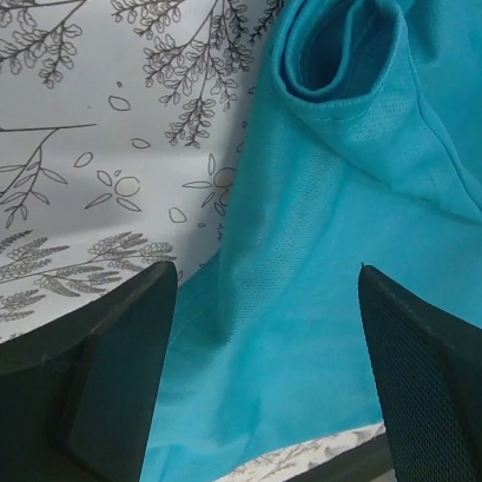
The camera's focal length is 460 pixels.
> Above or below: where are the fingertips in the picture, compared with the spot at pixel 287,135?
below
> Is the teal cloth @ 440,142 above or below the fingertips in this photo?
above
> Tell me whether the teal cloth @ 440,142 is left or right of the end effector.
right
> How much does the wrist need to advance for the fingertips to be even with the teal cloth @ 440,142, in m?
~0.070 m
